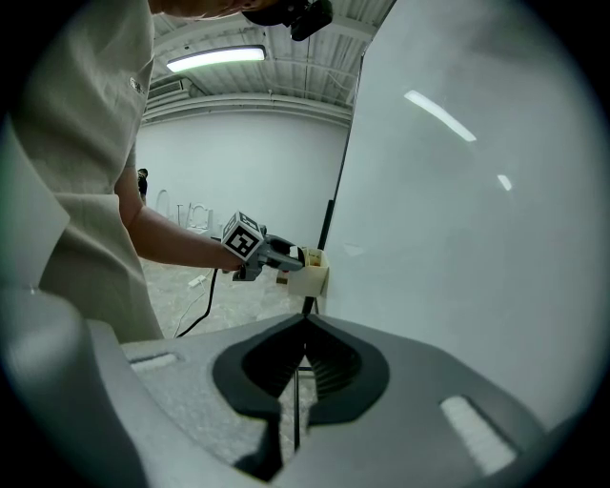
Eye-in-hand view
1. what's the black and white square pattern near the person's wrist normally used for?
Tracking position and orientation by camera
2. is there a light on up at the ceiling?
Yes, a long light on the ceiling is lit.
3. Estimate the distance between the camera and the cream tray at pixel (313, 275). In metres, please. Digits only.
0.37
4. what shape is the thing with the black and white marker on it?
Roughly a cube
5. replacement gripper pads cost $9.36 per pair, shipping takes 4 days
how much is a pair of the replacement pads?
$9.36 per pair
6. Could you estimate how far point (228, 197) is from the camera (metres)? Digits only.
2.33
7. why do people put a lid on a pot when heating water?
It traps heat so the water boils faster.
